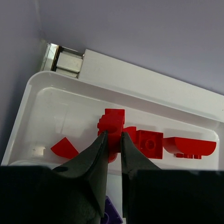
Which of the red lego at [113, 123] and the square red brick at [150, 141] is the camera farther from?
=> square red brick
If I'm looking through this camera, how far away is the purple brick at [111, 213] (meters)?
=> 0.186
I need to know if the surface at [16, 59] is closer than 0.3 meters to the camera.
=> yes
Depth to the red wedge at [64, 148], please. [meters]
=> 0.202
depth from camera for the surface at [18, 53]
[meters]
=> 0.171
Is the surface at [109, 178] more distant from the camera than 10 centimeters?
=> yes
